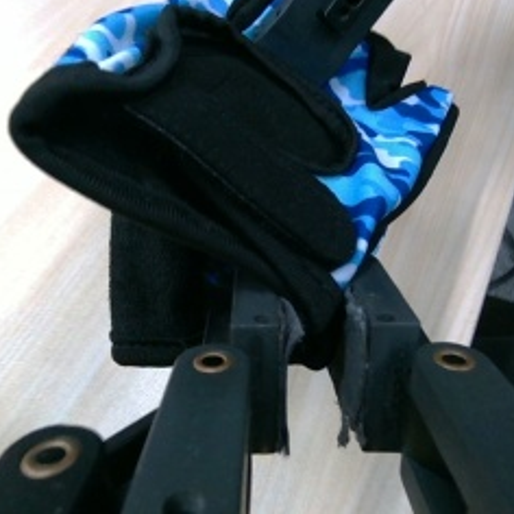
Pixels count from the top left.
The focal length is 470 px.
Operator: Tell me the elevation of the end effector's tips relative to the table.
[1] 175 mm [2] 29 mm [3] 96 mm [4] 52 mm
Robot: 4
